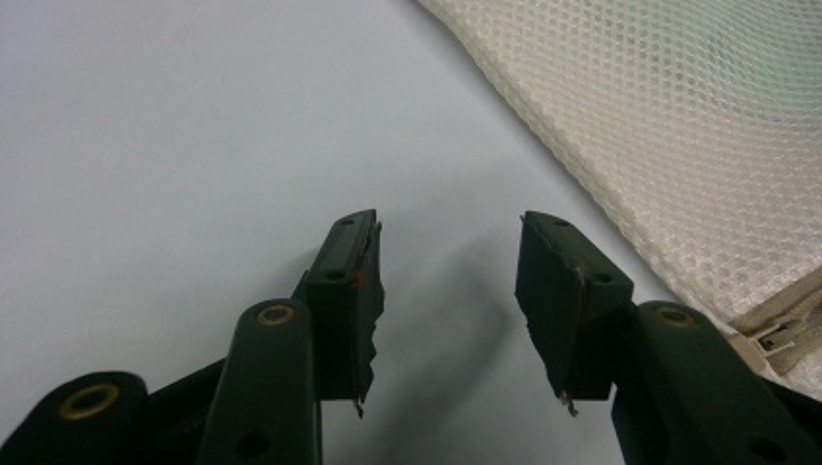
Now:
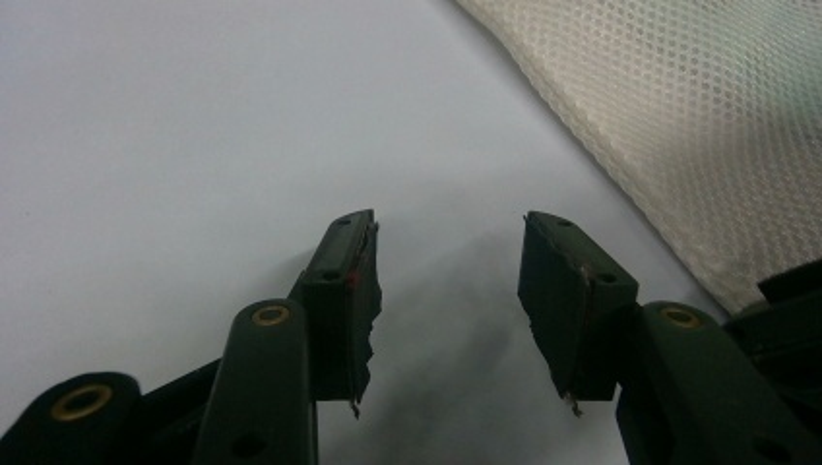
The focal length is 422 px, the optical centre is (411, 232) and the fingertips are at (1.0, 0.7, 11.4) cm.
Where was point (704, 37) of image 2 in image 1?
[665, 22]
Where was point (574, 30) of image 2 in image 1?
[529, 19]
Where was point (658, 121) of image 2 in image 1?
[618, 111]
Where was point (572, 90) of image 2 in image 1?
[528, 82]
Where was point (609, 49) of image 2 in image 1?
[566, 38]
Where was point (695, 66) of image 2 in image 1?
[656, 53]
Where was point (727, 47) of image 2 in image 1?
[689, 31]
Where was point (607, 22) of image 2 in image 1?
[563, 10]
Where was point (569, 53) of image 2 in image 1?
[523, 44]
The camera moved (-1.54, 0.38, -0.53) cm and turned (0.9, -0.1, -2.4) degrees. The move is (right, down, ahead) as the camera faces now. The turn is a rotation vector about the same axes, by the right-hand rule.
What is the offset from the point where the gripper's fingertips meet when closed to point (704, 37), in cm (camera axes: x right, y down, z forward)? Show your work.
Same point in image 1: (665, 22)
Lens distortion: small
Without the rotation = (665, 22) rotated by (-0.9, 0.1, 2.4) degrees = (672, 41)
Disparity in x = 672 - 704 = -32 px
Pixels from centre = 672 - 411 = 261 px
Depth = (focal length * move right - pixels from centre * move ahead) / disparity = (422 * (-1.54) - 261 * (-0.53)) / (-32) = (-649.88 - (-138.33)) / (-32) = -511.55 / (-32) = 16.0 cm
Right of the camera ≈ 11.3 cm
Down from the camera ≈ -7.5 cm
From the fingertips = (right, down, depth) - fingertips = (11.3, -7.5, 16.0) - (1.0, 0.7, 11.4) = (10.3, -8.2, 4.6) cm
Between the fingers? no
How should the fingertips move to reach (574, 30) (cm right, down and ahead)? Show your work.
Same point in image 1: (529, 19)
Lens distortion: small
Without the rotation = (529, 19) rotated by (-0.9, 0.1, 2.4) degrees = (538, 32)
Disparity in x = 538 - 574 = -36 px
Pixels from centre = 538 - 411 = 127 px
Depth = (focal length * move right - pixels from centre * move ahead) / disparity = (422 * (-1.54) - 127 * (-0.53)) / (-36) = (-649.88 - (-67.31)) / (-36) = -582.57 / (-36) = 16.2 cm
Right of the camera ≈ 6.3 cm
Down from the camera ≈ -7.9 cm
From the fingertips = (right, down, depth) - fingertips = (6.3, -7.9, 16.2) - (1.0, 0.7, 11.4) = (5.3, -8.6, 4.8) cm
Between the fingers? no
